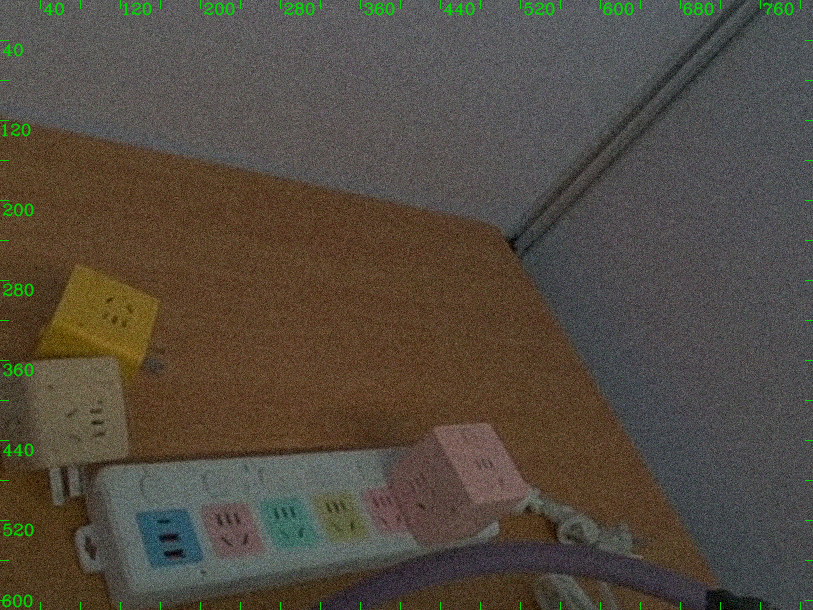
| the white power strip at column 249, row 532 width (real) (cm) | 8.1 |
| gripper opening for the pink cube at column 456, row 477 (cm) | 8.1 |
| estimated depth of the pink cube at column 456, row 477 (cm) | 54.4 |
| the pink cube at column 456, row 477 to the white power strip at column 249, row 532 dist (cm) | 13.8 |
